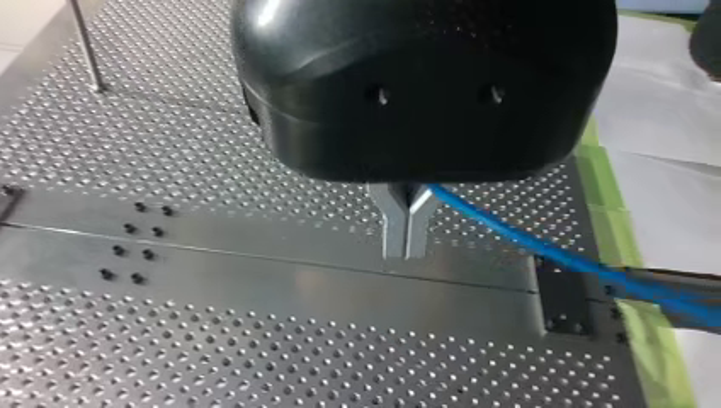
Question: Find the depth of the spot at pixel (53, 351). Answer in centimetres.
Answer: 46.2 centimetres

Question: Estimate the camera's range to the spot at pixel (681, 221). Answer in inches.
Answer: 26.3 inches

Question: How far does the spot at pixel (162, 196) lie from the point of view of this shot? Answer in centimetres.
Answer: 58.9 centimetres

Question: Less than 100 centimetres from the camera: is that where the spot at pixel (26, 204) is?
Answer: yes

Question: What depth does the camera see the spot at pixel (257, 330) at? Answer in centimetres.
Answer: 49.8 centimetres

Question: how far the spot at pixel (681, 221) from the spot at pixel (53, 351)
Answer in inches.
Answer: 28.5 inches

